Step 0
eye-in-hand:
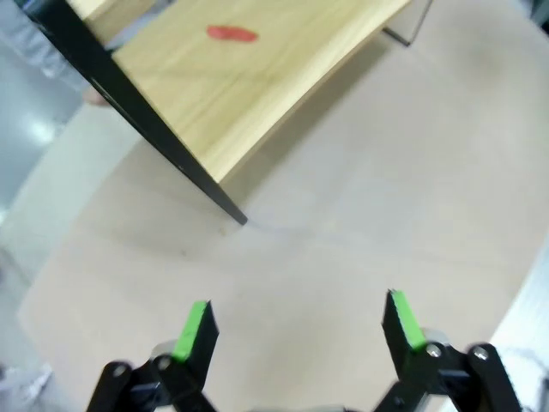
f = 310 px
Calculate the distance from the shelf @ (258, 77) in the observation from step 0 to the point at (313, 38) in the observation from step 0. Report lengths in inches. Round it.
The distance is about 3 inches.
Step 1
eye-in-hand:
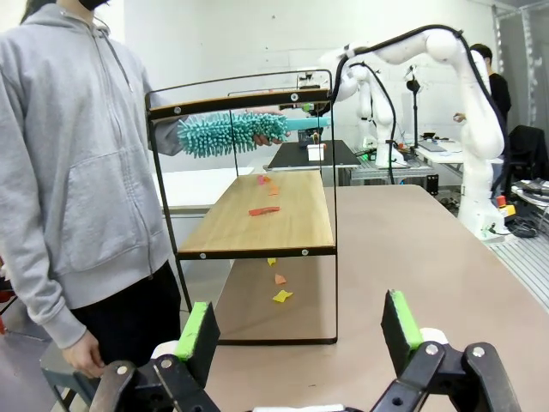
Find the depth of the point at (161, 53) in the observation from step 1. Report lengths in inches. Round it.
It's about 92 inches away.
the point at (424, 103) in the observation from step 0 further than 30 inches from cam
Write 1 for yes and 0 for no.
0
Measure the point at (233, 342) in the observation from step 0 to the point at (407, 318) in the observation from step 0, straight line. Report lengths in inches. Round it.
My estimate is 12 inches.
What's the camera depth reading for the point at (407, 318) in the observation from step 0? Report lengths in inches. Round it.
The camera is 4 inches from the point at (407, 318) in the observation from step 0.
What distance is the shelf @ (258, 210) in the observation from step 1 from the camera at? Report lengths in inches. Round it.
About 19 inches from the camera.
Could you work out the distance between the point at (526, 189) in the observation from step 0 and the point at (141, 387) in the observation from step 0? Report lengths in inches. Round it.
The distance is about 22 inches.
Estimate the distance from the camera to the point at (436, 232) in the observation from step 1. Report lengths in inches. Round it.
28 inches or so.
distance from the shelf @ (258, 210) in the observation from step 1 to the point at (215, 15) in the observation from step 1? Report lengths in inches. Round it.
About 143 inches, straight-line.
